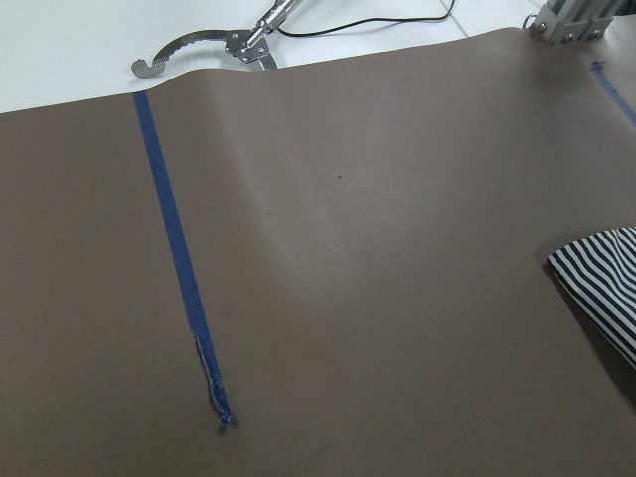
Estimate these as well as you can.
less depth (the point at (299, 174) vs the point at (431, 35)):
the point at (299, 174)
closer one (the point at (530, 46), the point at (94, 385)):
the point at (94, 385)
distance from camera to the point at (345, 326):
28.1 cm
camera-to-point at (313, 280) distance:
29.3 cm
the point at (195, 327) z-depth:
27.0 cm
